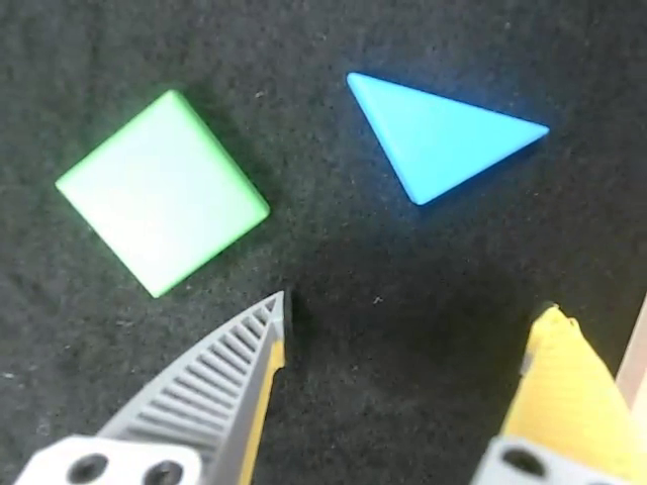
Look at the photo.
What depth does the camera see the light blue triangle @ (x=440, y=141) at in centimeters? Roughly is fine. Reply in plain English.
The z-distance from the camera to the light blue triangle @ (x=440, y=141) is 11 cm.

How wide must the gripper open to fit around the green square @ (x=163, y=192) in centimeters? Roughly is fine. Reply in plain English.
Measured across, the green square @ (x=163, y=192) comes to 4 cm.

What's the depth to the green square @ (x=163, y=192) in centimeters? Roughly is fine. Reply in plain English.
The picture puts the green square @ (x=163, y=192) at a depth of 11 cm.

